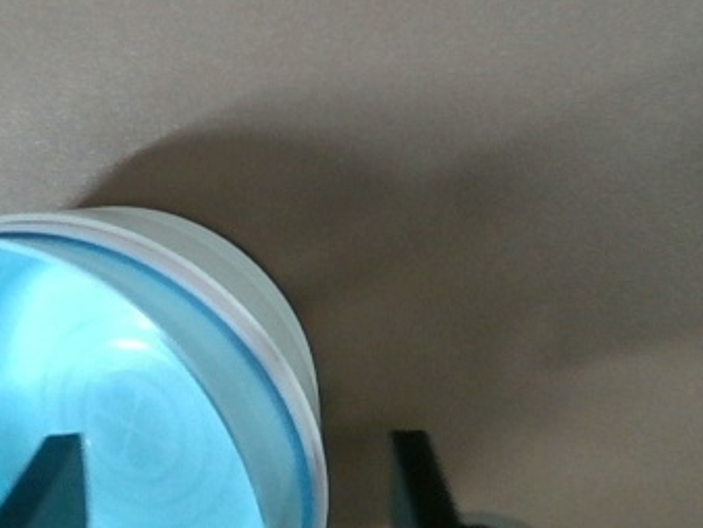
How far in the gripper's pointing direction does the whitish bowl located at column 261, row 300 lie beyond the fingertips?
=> Approximately 2.8 cm.
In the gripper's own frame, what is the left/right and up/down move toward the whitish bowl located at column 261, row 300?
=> 0.4 cm to the right; 2.8 cm up.
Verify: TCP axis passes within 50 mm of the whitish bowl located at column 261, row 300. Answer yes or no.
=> yes
